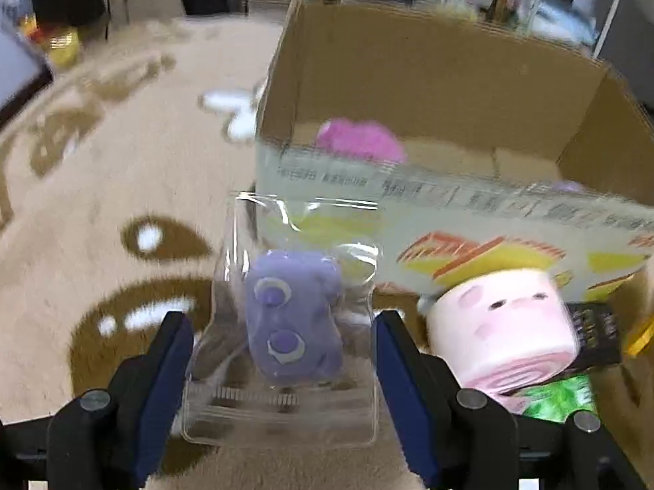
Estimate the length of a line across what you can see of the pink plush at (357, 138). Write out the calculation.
Physical size ≈ 5.5 cm
Edges: (317, 134), (401, 144)
Size in the image = √((401 − 317)² + (144 − 134)²) = 85 px
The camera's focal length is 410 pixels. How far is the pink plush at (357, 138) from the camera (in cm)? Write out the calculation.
Distance from the camera = focal length × physical size ÷ size in the image = 410 × 5.5 ÷ 85 = 26.5 cm
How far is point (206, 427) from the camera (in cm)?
11.1
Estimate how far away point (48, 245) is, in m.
0.25
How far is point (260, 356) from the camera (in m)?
0.11
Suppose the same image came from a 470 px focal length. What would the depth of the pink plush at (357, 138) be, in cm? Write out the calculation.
Distance from the camera = focal length × physical size ÷ size in the image = 470 × 5.5 ÷ 85 = 30.4 cm
